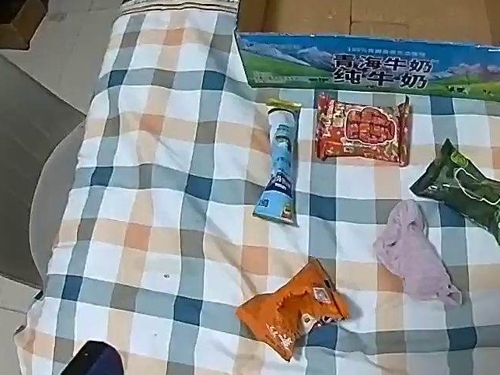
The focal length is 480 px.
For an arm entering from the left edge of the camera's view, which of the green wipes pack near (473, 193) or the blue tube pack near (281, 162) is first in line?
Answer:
the blue tube pack
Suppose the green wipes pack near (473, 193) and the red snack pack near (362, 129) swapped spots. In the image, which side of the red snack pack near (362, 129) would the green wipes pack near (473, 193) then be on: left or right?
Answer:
left
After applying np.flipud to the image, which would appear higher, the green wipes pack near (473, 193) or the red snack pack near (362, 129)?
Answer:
the green wipes pack
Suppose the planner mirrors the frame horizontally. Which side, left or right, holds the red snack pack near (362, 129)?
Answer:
left
